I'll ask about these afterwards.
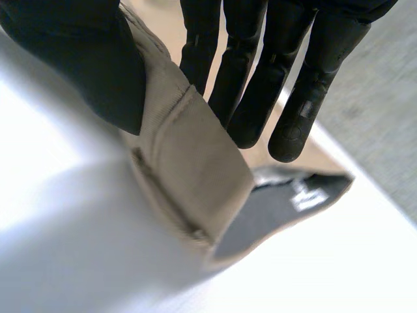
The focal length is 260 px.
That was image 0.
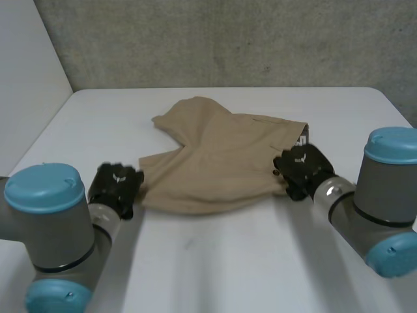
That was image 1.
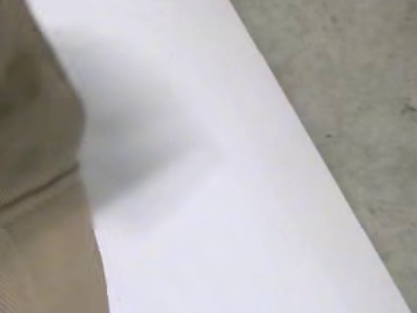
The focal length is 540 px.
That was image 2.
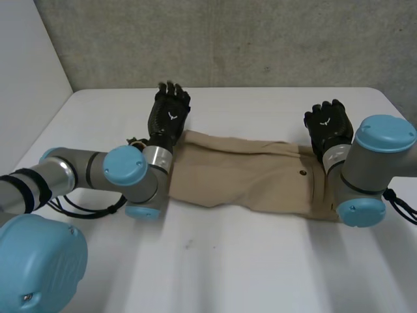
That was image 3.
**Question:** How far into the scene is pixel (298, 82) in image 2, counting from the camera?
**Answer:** 57.0 cm

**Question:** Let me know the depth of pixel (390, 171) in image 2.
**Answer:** 56.4 cm

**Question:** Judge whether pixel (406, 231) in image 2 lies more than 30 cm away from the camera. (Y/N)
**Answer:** Y

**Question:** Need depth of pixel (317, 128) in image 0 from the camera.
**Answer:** 60.3 cm

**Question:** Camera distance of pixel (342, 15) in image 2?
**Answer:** 53.5 cm

